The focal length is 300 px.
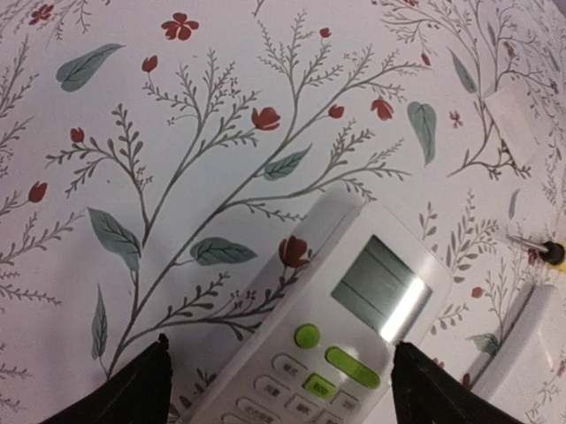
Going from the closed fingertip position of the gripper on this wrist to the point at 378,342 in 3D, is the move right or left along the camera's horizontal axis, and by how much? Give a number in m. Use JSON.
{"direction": "right", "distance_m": 0.035}

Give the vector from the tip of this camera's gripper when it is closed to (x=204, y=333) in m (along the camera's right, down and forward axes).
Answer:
(-0.028, -0.007, 0.006)

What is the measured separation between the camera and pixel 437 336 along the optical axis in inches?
4.76

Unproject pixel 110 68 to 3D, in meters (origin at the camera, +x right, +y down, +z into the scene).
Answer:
(-0.072, -0.059, 0.104)

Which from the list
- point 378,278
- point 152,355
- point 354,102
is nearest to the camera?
point 152,355

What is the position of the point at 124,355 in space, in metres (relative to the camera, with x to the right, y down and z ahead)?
(-0.058, 0.054, 0.092)

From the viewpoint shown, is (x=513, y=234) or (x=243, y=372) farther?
(x=513, y=234)

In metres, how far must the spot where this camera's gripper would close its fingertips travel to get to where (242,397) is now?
0.018

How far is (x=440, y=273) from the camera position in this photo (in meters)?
0.108

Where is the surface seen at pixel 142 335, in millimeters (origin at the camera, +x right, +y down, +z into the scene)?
(-50, 46, 95)

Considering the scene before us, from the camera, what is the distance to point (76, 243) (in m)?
0.094

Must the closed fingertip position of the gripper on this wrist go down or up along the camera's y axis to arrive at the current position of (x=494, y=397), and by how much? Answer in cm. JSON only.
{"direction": "down", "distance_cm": 4.5}

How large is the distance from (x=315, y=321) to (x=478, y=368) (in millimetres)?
115

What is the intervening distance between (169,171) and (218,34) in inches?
2.61

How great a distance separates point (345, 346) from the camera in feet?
0.311

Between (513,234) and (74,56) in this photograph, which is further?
(513,234)

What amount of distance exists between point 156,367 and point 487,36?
280 mm

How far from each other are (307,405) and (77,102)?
145mm

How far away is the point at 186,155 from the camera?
0.107 m

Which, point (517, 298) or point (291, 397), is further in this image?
point (517, 298)

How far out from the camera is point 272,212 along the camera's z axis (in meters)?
0.112

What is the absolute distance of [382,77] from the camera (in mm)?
132

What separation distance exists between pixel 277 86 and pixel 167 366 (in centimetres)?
11.6

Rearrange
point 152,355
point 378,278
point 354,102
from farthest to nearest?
1. point 354,102
2. point 378,278
3. point 152,355

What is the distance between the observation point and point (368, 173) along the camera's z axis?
12.3cm

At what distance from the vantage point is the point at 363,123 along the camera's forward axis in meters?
0.126

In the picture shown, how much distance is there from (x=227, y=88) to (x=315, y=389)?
0.117 meters
